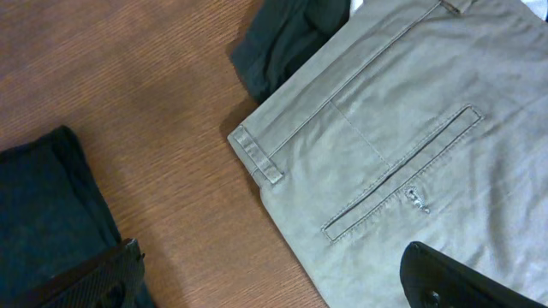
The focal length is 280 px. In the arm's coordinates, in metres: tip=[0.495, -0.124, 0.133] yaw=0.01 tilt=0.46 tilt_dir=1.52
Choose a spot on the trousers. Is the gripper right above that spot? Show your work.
Trousers: at (390, 149)
Spot straight below the gripper: (267, 202)
Gap right in the image ≈ 0.090 m
Gap up in the image ≈ 0.041 m
Image right, in the arm's axes = (cos(yaw), sin(yaw)) = (cos(0.01), sin(0.01)) = (1.000, 0.010)
Image up, in the arm's axes = (-sin(yaw), cos(yaw)) = (-0.010, 1.000)
Move = gap right × image right + gap up × image up = 0.090 × (1.000, 0.010) + 0.041 × (-0.010, 1.000) = (0.090, 0.042) m
Goal = tip + move = (0.495, -0.124) + (0.090, 0.042) = (0.585, -0.082) m
Length of the move = √(0.090² + 0.042²) = 0.099 m
Lined up (within 0.02 m)? 0.099 ≥ 0.02, so no
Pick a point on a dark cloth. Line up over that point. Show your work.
Dark cloth: at (295, 25)
Spot straight below the gripper: (267, 202)
Gap right in the image ≈ 0.022 m
Gap up in the image ≈ 0.143 m
Image right, in the arm's axes = (cos(yaw), sin(yaw)) = (cos(0.01), sin(0.01)) = (1.000, 0.010)
Image up, in the arm's axes = (-sin(yaw), cos(yaw)) = (-0.010, 1.000)
Move = gap right × image right + gap up × image up = 0.022 × (1.000, 0.010) + 0.143 × (-0.010, 1.000) = (0.021, 0.143) m
Goal = tip + move = (0.495, -0.124) + (0.021, 0.143) = (0.516, 0.019) m
Length of the move = √(0.021² + 0.143²) = 0.145 m
Lined up before the move (within 0.02 m)? 0.145 ≥ 0.02, so no
